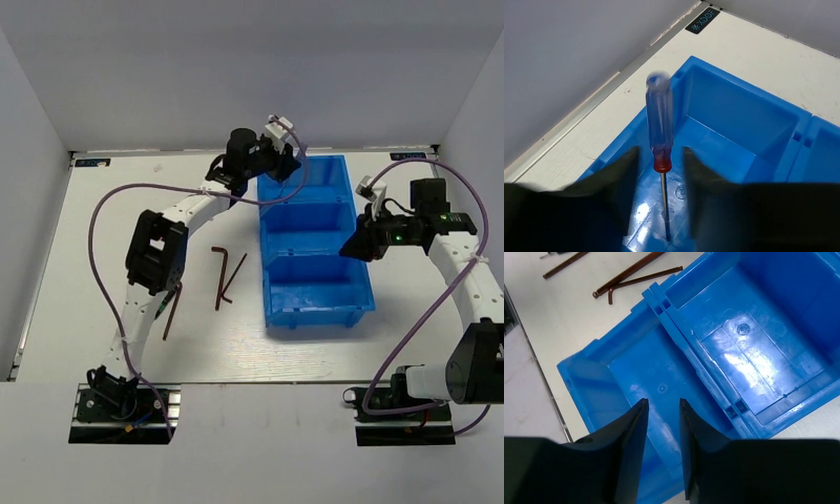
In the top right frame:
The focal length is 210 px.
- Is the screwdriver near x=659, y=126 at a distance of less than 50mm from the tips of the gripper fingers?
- Yep
